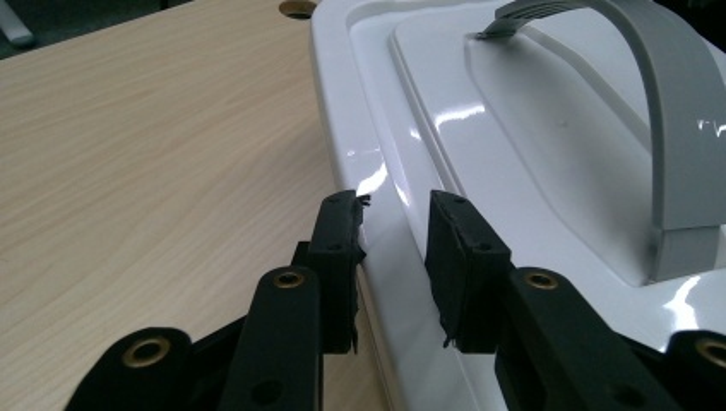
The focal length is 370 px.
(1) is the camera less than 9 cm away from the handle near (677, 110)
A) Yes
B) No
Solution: B
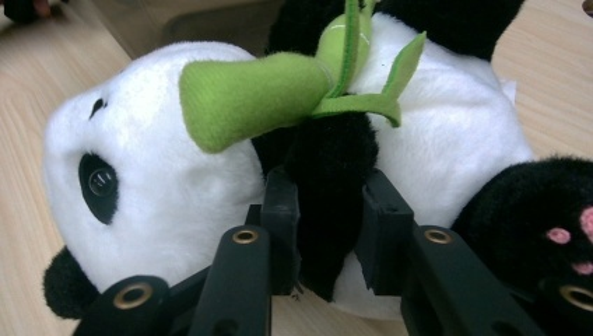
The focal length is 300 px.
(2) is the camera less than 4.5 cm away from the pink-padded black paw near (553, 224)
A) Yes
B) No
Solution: B
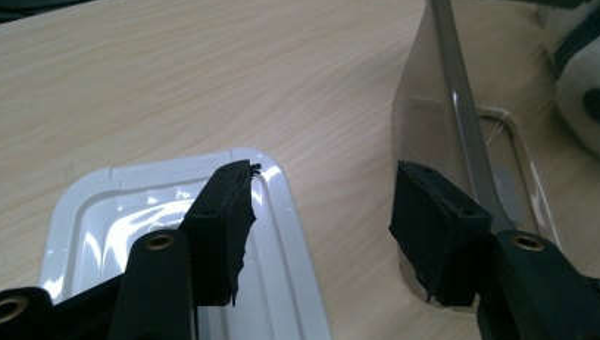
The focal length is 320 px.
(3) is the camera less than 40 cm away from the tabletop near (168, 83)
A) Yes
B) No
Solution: A
